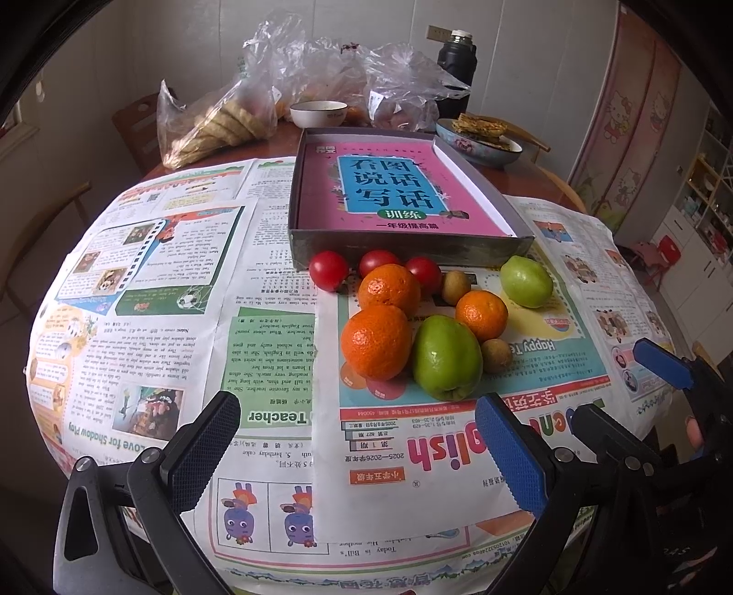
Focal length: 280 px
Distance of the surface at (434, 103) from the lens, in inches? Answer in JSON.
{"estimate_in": 18.0}
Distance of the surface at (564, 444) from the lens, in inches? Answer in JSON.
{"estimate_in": 5.7}
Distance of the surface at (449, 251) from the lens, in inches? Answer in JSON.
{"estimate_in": 9.0}
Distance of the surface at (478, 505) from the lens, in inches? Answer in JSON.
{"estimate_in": 4.9}
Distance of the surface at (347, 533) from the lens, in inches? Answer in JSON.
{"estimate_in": 4.5}
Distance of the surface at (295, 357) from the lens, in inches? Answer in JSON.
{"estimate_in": 7.1}
